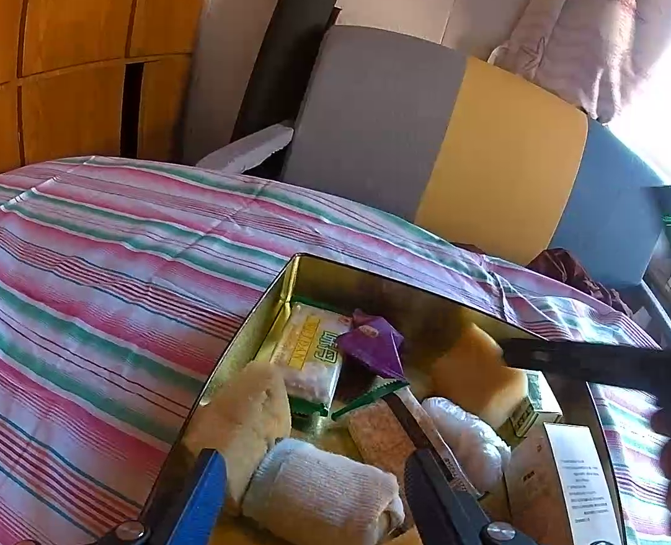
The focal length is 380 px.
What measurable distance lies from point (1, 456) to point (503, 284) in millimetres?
558

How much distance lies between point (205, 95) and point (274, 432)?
53.53 inches

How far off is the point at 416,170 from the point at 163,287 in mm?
790

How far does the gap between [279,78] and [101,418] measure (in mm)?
1033

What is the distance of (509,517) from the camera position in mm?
190

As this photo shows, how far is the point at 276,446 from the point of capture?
0.593ft

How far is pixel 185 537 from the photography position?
0.223 feet

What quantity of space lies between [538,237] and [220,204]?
2.773ft

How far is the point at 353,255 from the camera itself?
0.432 metres

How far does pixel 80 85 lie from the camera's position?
0.714m

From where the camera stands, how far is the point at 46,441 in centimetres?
16.8

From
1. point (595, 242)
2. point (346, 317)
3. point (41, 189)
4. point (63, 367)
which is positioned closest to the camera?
point (63, 367)

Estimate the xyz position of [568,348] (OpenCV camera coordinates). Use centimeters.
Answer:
(10.9, 2.9, 15.2)

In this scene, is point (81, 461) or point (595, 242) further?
point (595, 242)

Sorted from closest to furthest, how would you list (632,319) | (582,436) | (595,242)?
(582,436) → (632,319) → (595,242)

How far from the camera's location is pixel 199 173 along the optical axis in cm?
52.7

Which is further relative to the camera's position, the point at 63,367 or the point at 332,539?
the point at 63,367

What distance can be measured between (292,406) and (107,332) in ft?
0.530

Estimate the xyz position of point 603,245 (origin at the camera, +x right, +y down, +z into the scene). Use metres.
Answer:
(0.772, -0.123, 0.912)

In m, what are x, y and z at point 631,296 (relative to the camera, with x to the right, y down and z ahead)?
(0.927, 0.014, 0.933)

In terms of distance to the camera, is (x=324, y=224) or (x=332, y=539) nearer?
(x=332, y=539)

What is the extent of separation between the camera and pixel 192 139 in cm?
130.7

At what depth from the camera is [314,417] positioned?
9.55 inches
